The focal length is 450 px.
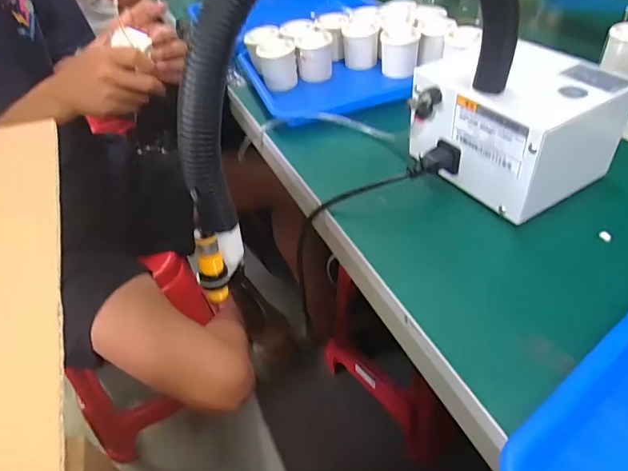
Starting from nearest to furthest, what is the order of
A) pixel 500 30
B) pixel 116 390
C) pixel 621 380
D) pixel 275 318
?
pixel 621 380
pixel 500 30
pixel 116 390
pixel 275 318

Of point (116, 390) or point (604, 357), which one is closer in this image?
point (604, 357)

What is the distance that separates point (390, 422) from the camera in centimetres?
101.0

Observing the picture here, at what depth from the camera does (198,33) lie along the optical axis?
275 mm

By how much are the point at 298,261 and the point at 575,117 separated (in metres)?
0.797

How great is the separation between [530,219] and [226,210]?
28.8 centimetres

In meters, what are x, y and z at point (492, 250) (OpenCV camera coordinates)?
(0.175, 0.015, 0.442)

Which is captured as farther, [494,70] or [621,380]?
[494,70]

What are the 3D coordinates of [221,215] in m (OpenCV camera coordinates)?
(-0.070, -0.015, 0.341)

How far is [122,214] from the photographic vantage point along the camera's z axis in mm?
754

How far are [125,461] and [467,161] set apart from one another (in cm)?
97.1

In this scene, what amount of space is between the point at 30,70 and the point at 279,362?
2.755 feet

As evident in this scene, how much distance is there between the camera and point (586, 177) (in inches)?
17.55

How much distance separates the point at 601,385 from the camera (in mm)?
286

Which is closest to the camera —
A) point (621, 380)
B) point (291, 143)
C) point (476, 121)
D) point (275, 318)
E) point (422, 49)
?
point (621, 380)

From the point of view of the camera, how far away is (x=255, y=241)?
1.101 meters

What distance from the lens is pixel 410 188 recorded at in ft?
1.618

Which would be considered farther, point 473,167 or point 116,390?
point 116,390

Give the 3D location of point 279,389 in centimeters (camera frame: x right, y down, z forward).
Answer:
(-9.1, 40.6, 118.3)

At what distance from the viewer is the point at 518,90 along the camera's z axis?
39.8 cm

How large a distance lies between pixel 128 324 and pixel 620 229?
63.8 centimetres

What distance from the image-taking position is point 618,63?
620 mm

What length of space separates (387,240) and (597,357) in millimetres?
237
